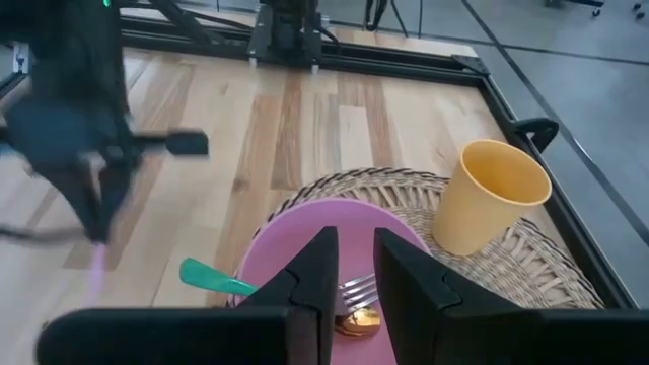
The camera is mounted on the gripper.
How far away along the pointing direction is the cup near (501, 186) from the gripper fingertips? (Unit: cm) Reply in plain English.
=> 20.5 cm forward.
Is the pink bowl near (355, 216) inside 7.6 cm of the manipulator's finger tips? Yes or no?
=> no
Which side would I find the cup near (501, 186) on relative to my fingers, left or right? Reply in plain English.
=> My answer: right.
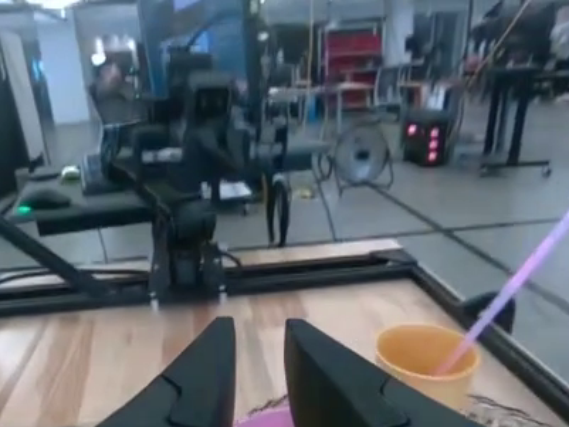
How far away along the pointing direction is the cup near (416, 346) from the gripper fingertips? (Unit: cm) Reply in plain English.
=> 26.1 cm forward.
Which side would I find the cup near (416, 346) on relative to my fingers, left or right? Reply in plain English.
=> My answer: right.
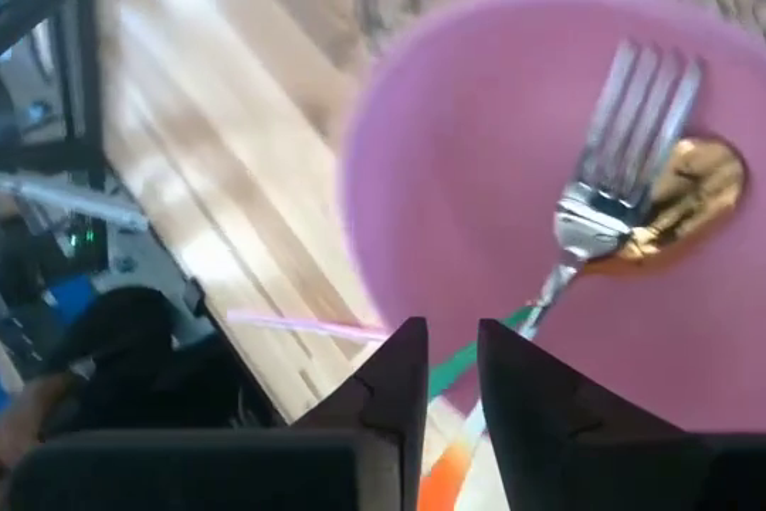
How far away along the pointing direction is the pink bowl near (738, 362) from the gripper fingertips? (Unit: cm) Reply in plain English.
=> 4.4 cm forward.
Which side would I find the pink bowl near (738, 362) on relative to my fingers, left or right? Reply in plain English.
=> My answer: right.
